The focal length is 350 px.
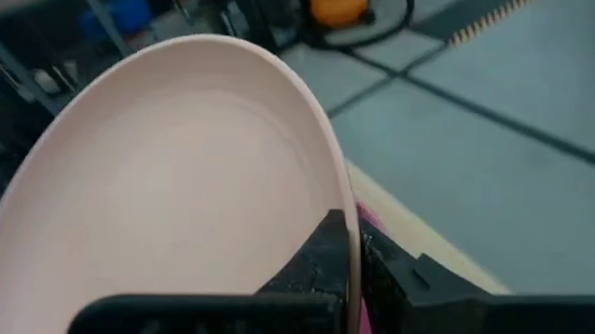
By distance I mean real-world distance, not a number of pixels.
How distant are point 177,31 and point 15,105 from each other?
144.3cm

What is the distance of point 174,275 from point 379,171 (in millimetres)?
1258

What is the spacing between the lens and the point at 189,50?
0.155 metres

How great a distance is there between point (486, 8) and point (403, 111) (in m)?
1.007

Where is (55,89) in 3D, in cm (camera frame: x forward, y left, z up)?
(214.0, 146.1, 46.6)

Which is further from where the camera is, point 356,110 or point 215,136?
point 356,110

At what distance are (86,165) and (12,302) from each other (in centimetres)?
6.9

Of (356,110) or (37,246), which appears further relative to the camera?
(356,110)

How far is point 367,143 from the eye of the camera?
1483 millimetres

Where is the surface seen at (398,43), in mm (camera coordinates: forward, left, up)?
(1971, -580, 710)

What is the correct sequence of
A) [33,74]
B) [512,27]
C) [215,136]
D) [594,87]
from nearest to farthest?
[215,136] < [594,87] < [512,27] < [33,74]

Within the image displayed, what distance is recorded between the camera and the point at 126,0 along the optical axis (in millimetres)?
2843

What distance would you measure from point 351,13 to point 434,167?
137.2 centimetres

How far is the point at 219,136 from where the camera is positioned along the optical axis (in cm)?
15.8

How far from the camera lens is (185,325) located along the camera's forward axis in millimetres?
37

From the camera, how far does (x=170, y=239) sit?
0.161 m

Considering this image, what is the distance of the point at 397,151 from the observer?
4.612 ft

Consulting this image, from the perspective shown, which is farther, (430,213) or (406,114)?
(406,114)

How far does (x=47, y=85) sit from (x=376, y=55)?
193.2 cm

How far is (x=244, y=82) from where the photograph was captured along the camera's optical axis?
0.482 feet

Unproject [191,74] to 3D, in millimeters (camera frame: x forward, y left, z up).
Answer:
(161, 49, 42)

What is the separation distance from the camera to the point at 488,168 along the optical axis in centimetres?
122.5

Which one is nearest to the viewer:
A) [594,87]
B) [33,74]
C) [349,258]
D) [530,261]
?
[349,258]
